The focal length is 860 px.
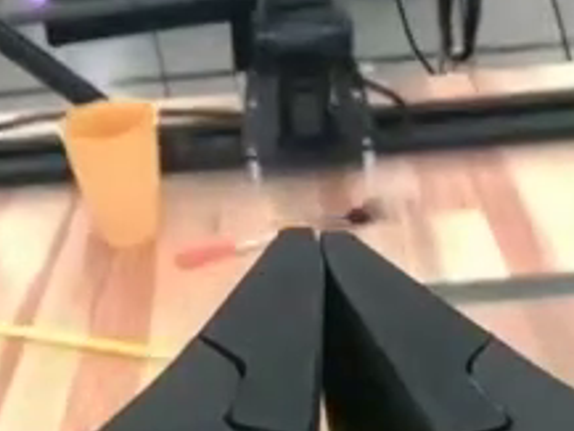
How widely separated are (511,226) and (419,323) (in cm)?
64.0

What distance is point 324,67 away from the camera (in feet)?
2.572

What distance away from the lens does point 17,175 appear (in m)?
0.822

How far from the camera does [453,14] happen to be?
67.06 inches

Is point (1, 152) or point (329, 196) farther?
point (1, 152)

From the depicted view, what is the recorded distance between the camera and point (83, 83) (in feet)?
2.534

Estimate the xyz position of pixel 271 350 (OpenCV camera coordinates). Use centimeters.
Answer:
(-0.1, 1.1, 7.4)

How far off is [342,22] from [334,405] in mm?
688

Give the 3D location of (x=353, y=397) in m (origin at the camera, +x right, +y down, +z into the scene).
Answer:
(0.006, 0.018, 0.087)

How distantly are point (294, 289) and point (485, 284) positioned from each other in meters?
0.572

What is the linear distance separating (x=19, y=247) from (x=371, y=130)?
33.8 centimetres

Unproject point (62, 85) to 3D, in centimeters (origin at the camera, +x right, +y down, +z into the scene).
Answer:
(-20.6, -11.8, 76.7)

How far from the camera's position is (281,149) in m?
0.796

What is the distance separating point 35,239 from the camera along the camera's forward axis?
739mm

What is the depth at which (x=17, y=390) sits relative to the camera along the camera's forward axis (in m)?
0.583

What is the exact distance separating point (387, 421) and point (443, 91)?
0.860 m

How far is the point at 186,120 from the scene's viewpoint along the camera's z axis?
0.888 meters

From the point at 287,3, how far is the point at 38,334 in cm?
34.7

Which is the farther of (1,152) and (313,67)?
(1,152)

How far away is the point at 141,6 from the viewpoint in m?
1.100
